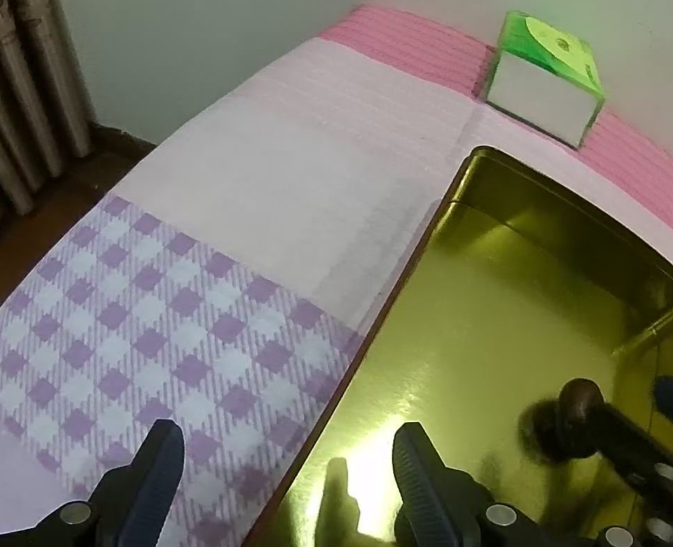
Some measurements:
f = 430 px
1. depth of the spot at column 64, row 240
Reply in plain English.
Around 20.8cm.
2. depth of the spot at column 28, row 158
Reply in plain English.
Around 77.0cm.
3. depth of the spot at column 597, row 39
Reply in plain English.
Around 34.2cm.
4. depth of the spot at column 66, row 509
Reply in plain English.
Around 6.4cm.
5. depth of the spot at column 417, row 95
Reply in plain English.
Around 32.9cm.
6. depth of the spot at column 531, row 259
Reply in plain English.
Around 24.6cm.
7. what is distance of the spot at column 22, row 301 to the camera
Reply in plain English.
The spot at column 22, row 301 sits about 18.5cm away.
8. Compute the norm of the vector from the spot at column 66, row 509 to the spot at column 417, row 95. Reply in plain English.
The distance is about 34.9cm.
